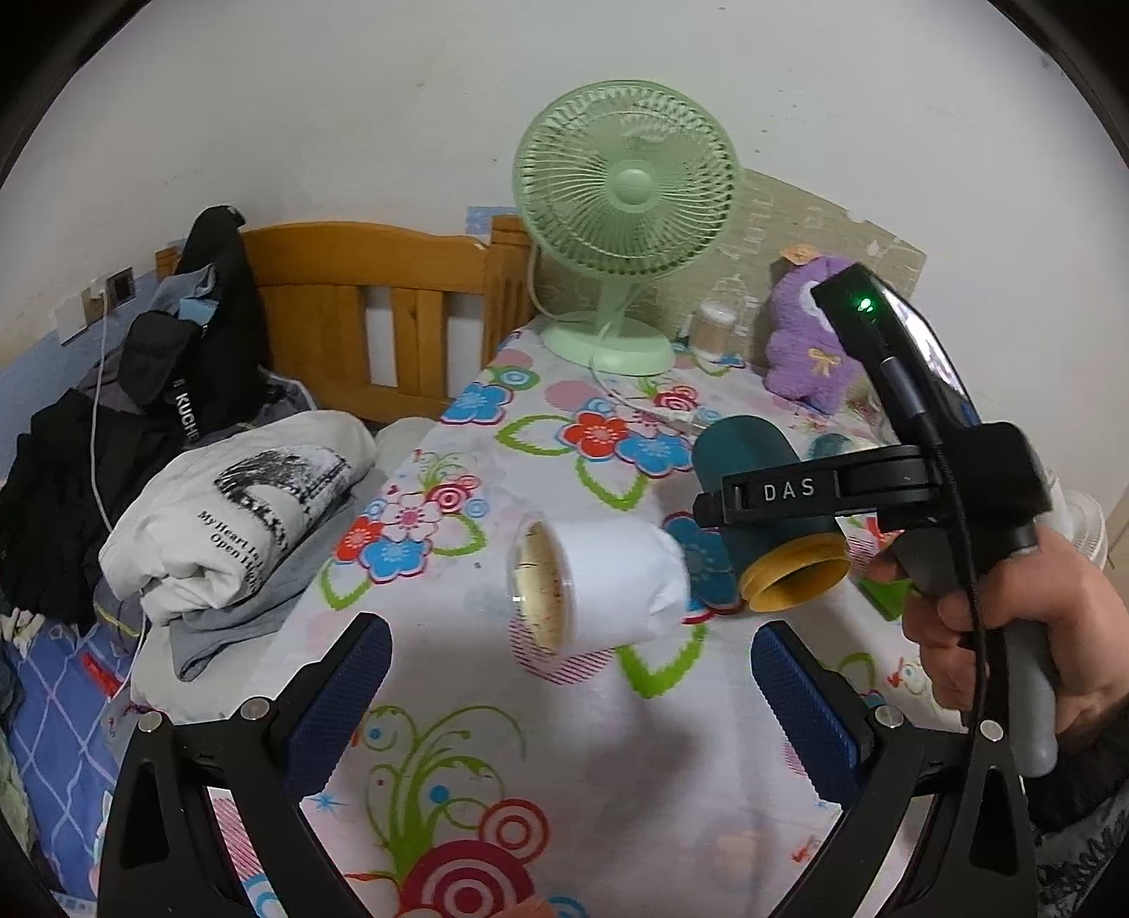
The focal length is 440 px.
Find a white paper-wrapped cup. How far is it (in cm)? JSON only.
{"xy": [590, 585], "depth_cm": 17.7}
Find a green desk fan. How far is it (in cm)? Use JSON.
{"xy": [625, 174], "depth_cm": 30.2}
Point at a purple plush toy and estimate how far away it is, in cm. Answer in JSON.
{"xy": [813, 371], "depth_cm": 48.1}
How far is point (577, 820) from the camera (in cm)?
15.2
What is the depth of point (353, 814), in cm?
13.4
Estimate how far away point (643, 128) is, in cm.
28.2
